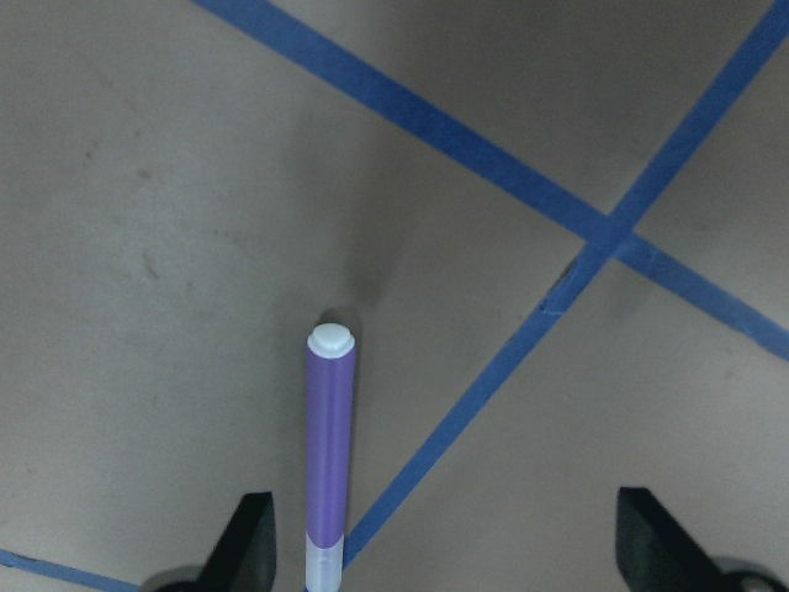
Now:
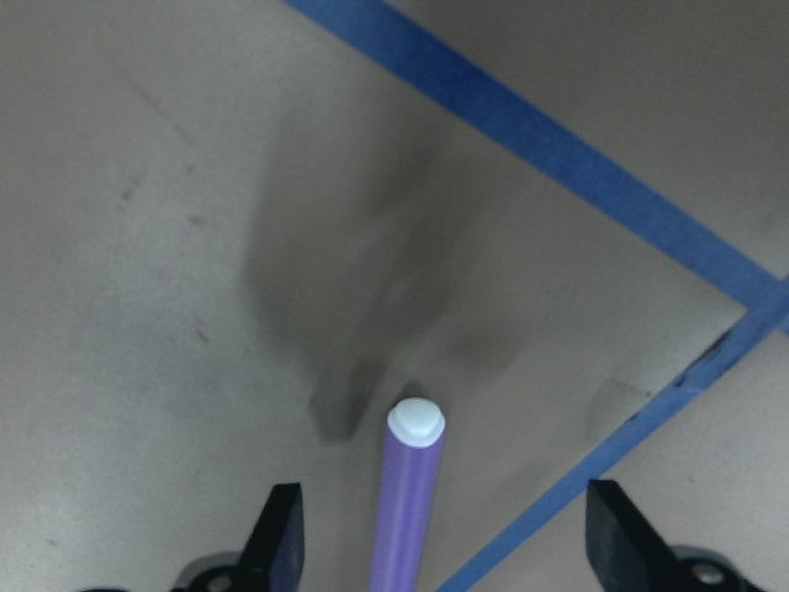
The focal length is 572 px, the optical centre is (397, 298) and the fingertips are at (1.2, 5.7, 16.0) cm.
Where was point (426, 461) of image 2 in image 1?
[339, 371]
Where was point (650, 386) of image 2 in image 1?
[520, 310]
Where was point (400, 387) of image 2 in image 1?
[317, 314]
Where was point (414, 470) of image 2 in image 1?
[332, 379]
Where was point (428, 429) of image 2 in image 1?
[339, 345]
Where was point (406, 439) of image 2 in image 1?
[321, 353]
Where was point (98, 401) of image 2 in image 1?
[68, 333]
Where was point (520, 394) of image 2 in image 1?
[417, 318]
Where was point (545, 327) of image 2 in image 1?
[429, 261]
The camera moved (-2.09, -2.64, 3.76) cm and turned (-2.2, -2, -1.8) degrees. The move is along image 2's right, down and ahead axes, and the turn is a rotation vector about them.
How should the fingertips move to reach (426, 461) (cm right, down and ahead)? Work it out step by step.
In image 1: (339, 371)
Lens distortion: small
With the camera's turn undone = (339, 371) rotated by (2.2, 2, 1.8) degrees = (357, 347)
Parallax in y = 347 - 461 = -114 px
Pixels from centre = 347 - 298 = 49 px
Depth = (focal length * move down - pixels from centre * move ahead) / parallax = (572 * (-2.64) - 49 * 3.76) / (-114) = (-1510.08 - 184.24) / (-114) = -1694.32 / (-114) = 14.9 cm
Right of the camera = (x - centre x) * depth / focal length = (426 - 397) * 14.9 / 572 = 0.8 cm
Down from the camera = (y - centre y) * depth / focal length = (461 - 298) * 14.9 / 572 = 4.2 cm
From the fingertips = (right, down, depth) - fingertips = (0.8, 4.2, 14.9) - (1.2, 5.7, 16.0) = (-0.4, -1.5, -1.1) cm
Would closing now pinch that exact spot? maybe
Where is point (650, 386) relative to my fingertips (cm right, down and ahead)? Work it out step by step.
In image 1: (520, 310)
Lens distortion: small
With the camera's turn undone = (520, 310) rotated by (2.2, 2, 1.8) degrees = (541, 292)
Parallax in x = 541 - 650 = -109 px
Pixels from centre = 541 - 397 = 144 px
Depth = (focal length * move right - pixels from centre * move ahead) / parallax = (572 * (-2.09) - 144 * 3.76) / (-109) = (-1195.48 - 541.44) / (-109) = -1736.92 / (-109) = 15.9 cm
Right of the camera = (x - centre x) * depth / focal length = (650 - 397) * 15.9 / 572 = 7.0 cm
Down from the camera = (y - centre y) * depth / focal length = (386 - 298) * 15.9 / 572 = 2.4 cm
From the fingertips = (right, down, depth) - fingertips = (7.0, 2.4, 15.9) - (1.2, 5.7, 16.0) = (5.8, -3.3, -0.1) cm
Would closing now pinch that exact spot? no
